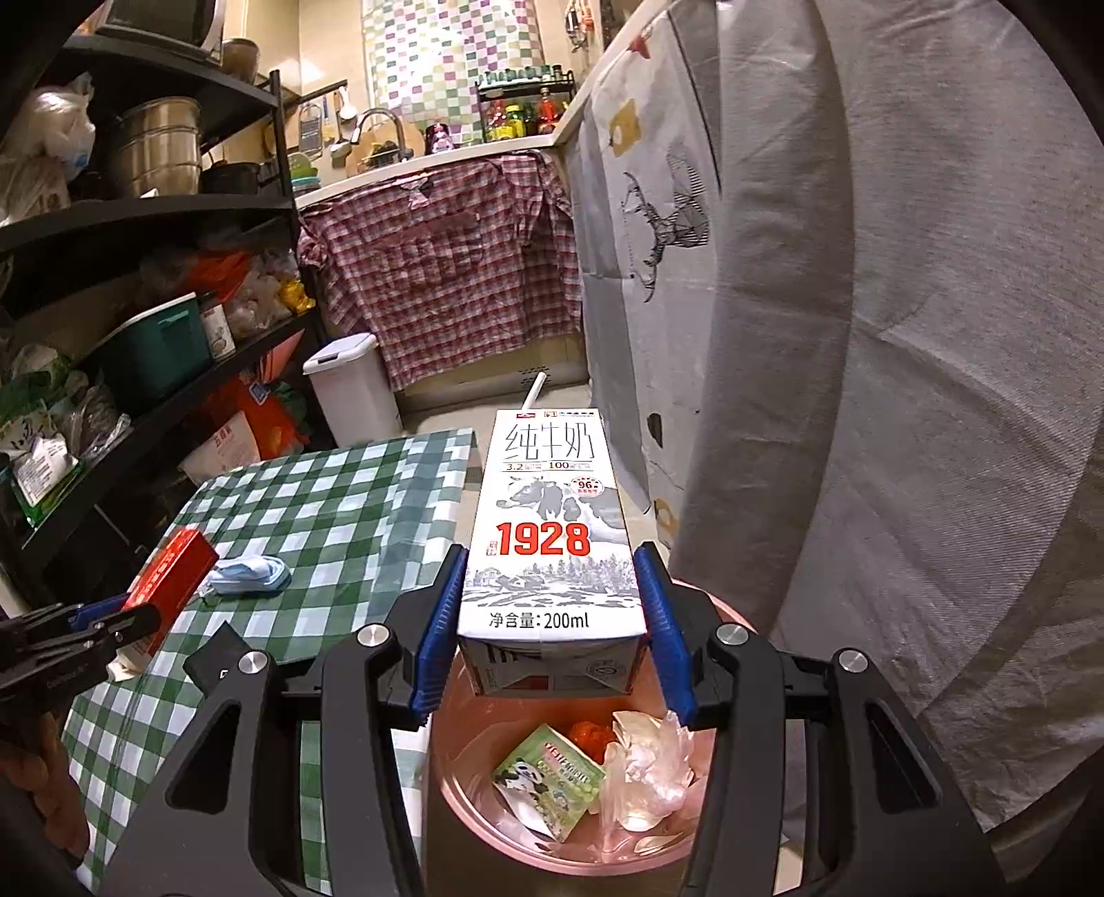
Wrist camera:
To slide the white bin at [346, 372] toward the centre of the photo, which side of it should I push, left or right?
[a] right [b] left
Answer:
[b] left
After exchanging the two side halves of this picture, would the right half contain the part of the white bin at [346, 372]?
[a] yes [b] no
Answer:
[a] yes
